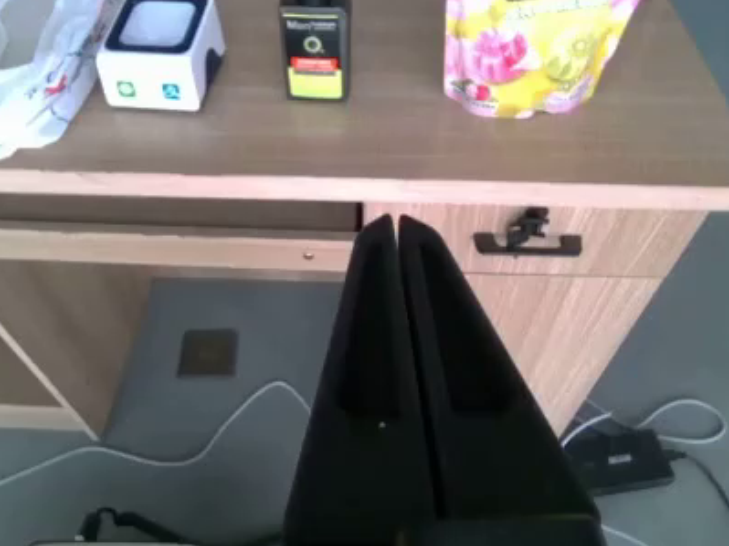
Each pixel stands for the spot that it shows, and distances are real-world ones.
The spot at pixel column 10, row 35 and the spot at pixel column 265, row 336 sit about 69.8 centimeters from each other.
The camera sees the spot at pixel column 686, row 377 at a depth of 127.7 centimeters.
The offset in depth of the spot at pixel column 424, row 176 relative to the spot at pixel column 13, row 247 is -9.8 centimeters.
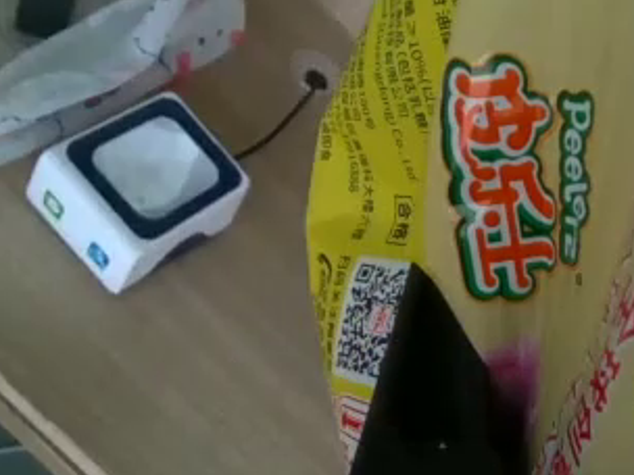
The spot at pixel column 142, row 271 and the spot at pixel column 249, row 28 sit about 29.2 centimeters from each other.
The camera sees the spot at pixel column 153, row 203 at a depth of 47.8 centimeters.
